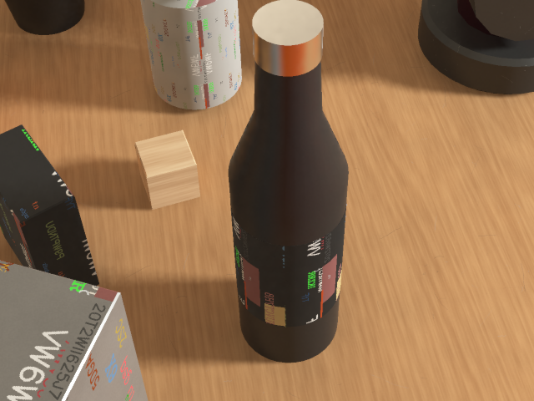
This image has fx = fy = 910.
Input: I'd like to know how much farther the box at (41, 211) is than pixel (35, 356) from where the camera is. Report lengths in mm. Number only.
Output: 166
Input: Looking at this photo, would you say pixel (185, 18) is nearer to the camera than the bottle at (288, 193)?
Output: nope
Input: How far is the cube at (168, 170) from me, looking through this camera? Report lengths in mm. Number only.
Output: 594
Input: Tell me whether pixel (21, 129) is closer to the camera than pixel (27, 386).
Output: nope
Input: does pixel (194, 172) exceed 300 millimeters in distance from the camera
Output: yep
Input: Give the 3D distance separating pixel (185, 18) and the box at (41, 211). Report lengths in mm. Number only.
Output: 177
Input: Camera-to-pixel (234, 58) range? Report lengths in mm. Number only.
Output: 656
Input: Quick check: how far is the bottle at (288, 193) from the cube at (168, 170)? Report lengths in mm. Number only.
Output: 184
